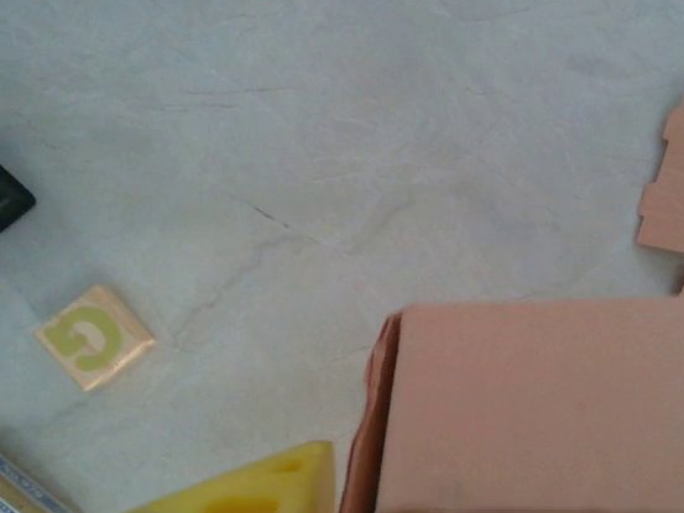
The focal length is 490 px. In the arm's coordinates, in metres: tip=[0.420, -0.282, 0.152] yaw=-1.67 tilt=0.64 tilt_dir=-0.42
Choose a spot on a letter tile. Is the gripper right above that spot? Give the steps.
Letter tile: pixel (93, 336)
Spot straight below the gripper: (324, 404)
Offset right in the picture ~ -0.091 m
Offset up in the picture ~ 0.028 m
Picture right, in the arm's axes = (cos(yaw), sin(yaw)) = (cos(-1.67), sin(-1.67)) = (-0.099, -0.995)
Picture up, in the arm's axes = (-sin(yaw), cos(yaw)) = (0.995, -0.099)
Move = offset right * picture right + offset up * picture up = -0.091 * (-0.099, -0.995) + 0.028 * (0.995, -0.099) = (0.037, 0.088) m
Target = tip + move = (0.420, -0.282) + (0.037, 0.088) = (0.457, -0.194) m
Distance to move = sqrt(0.037**2 + 0.088**2) = 0.095 m
Lined up (within 0.02 m)? 0.095 >= 0.02, so no
